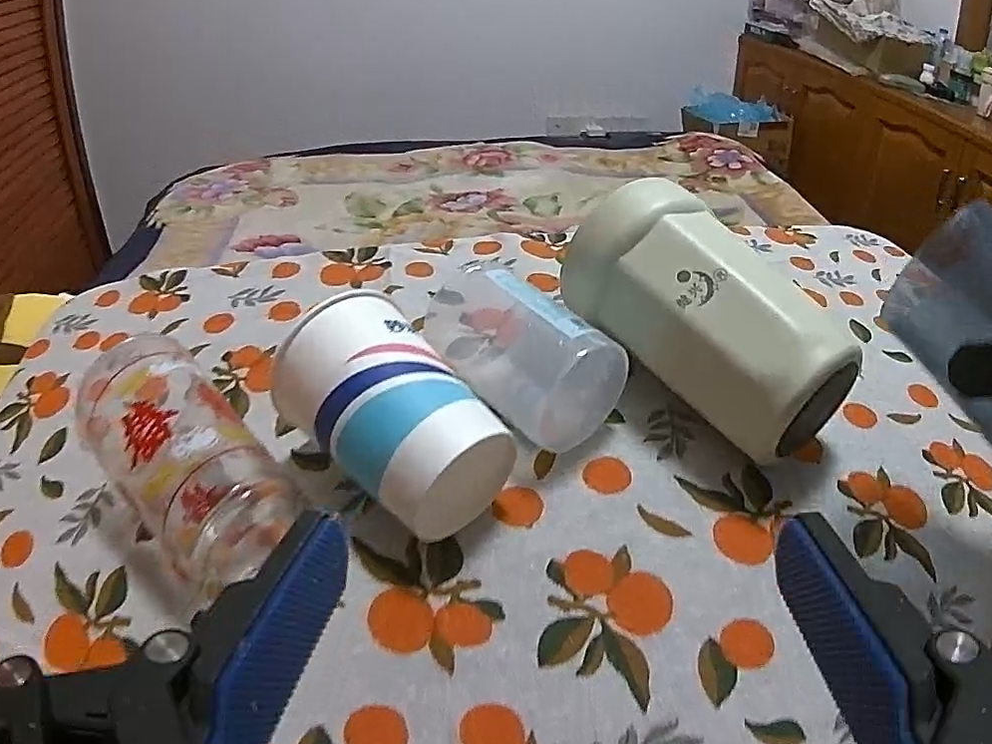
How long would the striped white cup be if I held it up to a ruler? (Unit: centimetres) ~10.2 cm
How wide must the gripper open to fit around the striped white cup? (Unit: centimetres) ~5.5 cm
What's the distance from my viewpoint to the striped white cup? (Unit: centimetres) ~21.2 cm
